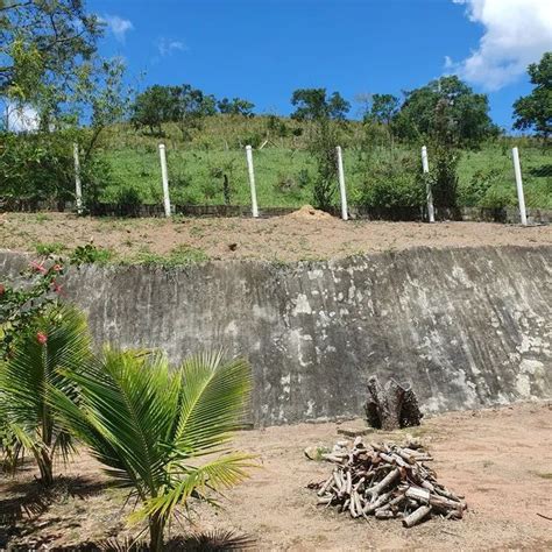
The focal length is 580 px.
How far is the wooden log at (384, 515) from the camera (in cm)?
533.8
